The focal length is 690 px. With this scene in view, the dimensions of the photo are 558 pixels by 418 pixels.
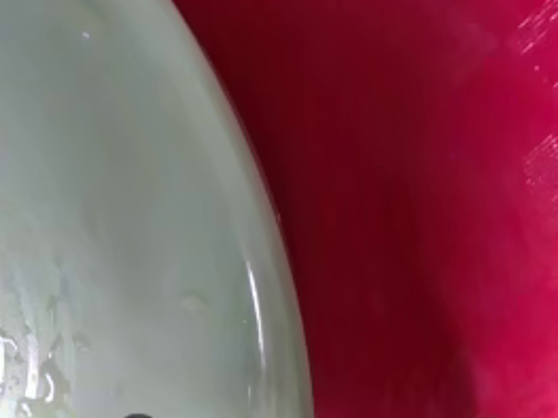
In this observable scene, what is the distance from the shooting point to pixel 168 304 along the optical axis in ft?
0.358

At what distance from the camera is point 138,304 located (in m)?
0.111

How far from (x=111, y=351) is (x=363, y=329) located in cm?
4.2

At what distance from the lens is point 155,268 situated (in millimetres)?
108

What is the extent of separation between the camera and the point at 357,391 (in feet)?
0.353

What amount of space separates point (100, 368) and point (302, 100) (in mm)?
56

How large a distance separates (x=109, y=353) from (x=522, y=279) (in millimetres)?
66

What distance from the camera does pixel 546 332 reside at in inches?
3.73

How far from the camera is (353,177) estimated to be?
0.326 feet

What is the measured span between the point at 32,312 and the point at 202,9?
0.057 meters

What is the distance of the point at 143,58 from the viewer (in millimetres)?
100

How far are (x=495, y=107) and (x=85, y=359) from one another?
0.076 m

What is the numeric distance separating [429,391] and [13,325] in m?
0.069

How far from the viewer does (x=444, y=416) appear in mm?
103

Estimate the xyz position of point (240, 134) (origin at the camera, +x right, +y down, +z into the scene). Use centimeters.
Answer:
(-0.6, -1.1, 10.3)

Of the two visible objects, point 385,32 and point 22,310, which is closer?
point 385,32

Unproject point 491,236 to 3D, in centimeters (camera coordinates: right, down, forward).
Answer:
(3.0, 0.4, 9.4)

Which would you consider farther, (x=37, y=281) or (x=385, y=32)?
(x=37, y=281)

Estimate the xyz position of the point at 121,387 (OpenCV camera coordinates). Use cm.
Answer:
(-2.6, 2.9, 11.6)

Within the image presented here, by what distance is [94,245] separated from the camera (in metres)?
0.110
